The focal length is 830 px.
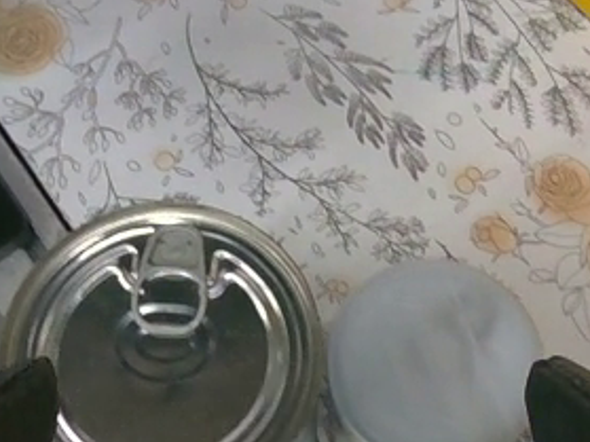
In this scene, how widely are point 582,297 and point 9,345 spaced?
22.5cm

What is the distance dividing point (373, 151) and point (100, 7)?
14.9 centimetres

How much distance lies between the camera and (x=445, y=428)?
24.4 centimetres

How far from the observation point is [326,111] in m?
0.373

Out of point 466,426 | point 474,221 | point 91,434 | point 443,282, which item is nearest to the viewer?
point 91,434

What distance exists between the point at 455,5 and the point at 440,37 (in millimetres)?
19

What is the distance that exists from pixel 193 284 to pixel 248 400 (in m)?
0.036

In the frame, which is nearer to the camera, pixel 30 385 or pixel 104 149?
pixel 30 385

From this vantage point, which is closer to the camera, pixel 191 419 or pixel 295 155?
pixel 191 419

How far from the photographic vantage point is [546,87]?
1.230 ft

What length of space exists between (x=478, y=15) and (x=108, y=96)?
175mm

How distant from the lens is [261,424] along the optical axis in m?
0.208

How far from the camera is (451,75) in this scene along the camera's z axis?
14.92 inches

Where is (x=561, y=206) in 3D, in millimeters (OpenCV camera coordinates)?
(113, -6, 351)

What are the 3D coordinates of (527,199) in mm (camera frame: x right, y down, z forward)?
(99, -9, 352)

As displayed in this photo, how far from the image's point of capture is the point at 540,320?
0.330 metres

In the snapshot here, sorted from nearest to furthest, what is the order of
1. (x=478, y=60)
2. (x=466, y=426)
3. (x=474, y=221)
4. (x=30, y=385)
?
(x=30, y=385), (x=466, y=426), (x=474, y=221), (x=478, y=60)

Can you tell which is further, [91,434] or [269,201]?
[269,201]

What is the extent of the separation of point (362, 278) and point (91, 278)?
5.54 inches

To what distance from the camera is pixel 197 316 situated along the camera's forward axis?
22.2 cm

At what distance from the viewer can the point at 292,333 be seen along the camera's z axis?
0.220 metres

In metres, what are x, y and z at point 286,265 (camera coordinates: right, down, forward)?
(-0.002, 0.012, 0.228)

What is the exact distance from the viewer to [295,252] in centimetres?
34.5
